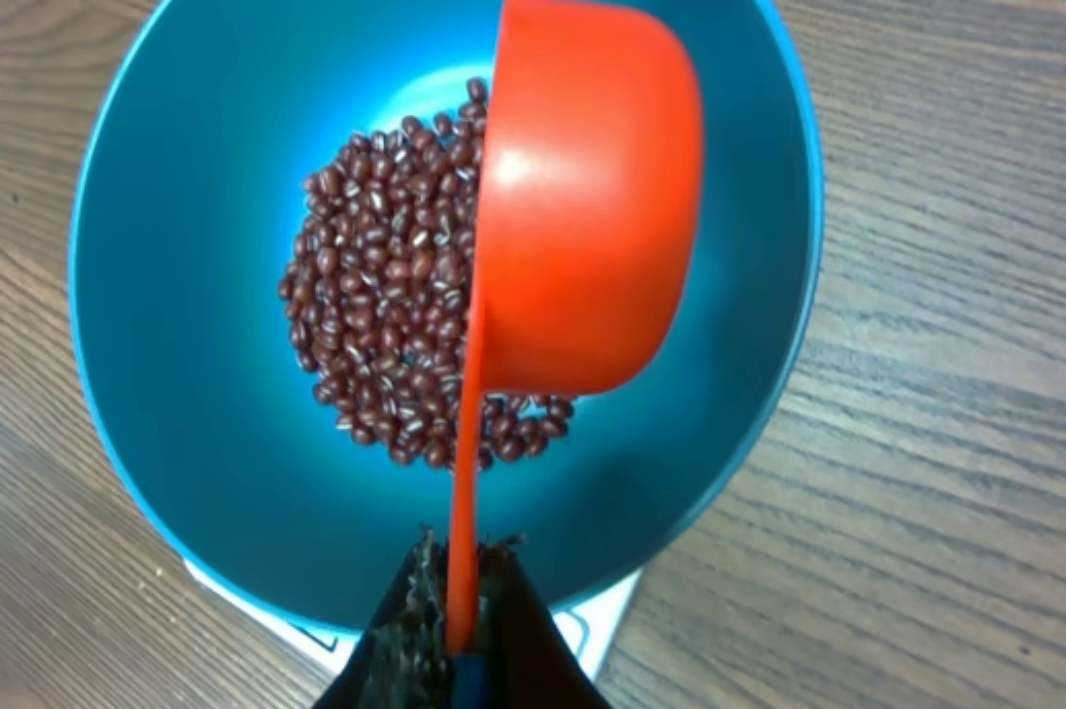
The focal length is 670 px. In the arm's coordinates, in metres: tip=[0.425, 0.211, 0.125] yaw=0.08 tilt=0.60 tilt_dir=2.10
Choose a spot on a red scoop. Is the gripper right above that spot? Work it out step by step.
Red scoop: at (580, 213)
Spot straight below the gripper: (556, 513)
Error right in the image ~ 0.016 m
Error up in the image ~ 0.051 m
Image right, in the arm's axes = (cos(yaw), sin(yaw)) = (cos(0.08), sin(0.08)) = (0.997, 0.080)
Image up, in the arm's axes = (-sin(yaw), cos(yaw)) = (-0.080, 0.997)
Move = error right * image right + error up * image up = 0.016 * (0.997, 0.080) + 0.051 * (-0.080, 0.997) = (0.012, 0.052) m
New position = tip + move = (0.425, 0.211) + (0.012, 0.052) = (0.437, 0.263) m
Length of the move = sqrt(0.012**2 + 0.052**2) = 0.053 m
Lined up (within 0.02 m)? 0.053 >= 0.02, so no
